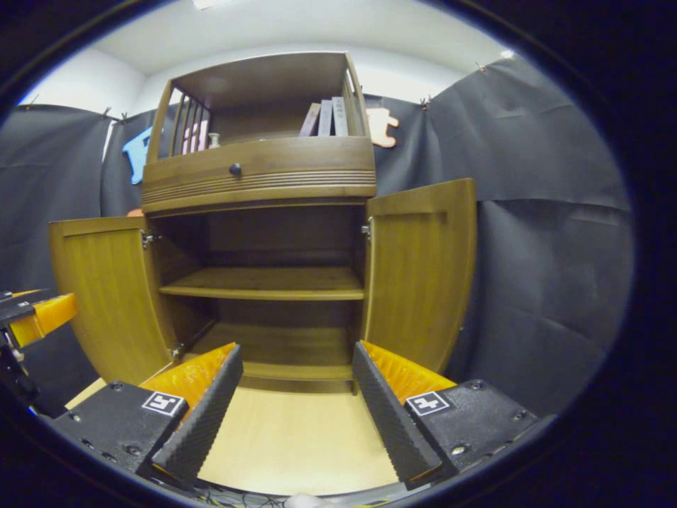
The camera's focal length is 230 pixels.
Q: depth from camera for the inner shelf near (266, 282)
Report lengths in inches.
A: 21.4 inches
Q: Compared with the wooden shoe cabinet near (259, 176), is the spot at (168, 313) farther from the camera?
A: yes
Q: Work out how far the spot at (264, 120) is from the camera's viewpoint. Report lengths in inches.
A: 28.2 inches
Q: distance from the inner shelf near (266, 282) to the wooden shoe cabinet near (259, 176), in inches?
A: 11.7 inches
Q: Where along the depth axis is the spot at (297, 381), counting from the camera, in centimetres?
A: 59.1 centimetres
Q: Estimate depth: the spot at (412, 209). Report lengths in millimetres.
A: 272 millimetres
